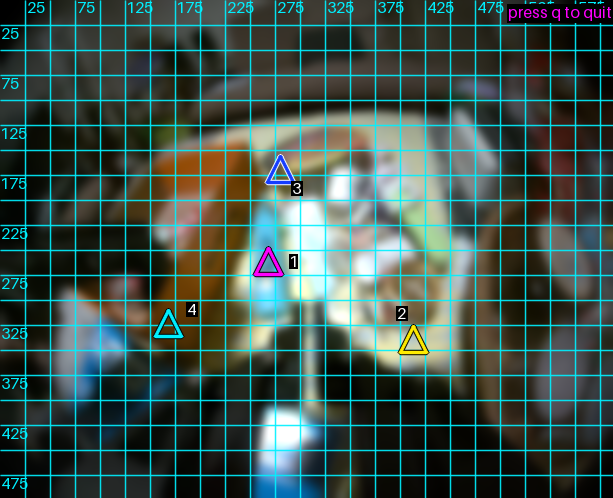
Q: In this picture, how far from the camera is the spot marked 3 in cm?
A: approximately 30.5 cm
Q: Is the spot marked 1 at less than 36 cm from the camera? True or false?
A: true
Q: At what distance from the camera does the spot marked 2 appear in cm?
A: approximately 20.5 cm
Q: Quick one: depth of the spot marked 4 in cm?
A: approximately 19.7 cm
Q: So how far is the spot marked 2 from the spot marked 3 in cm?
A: approximately 26.1 cm
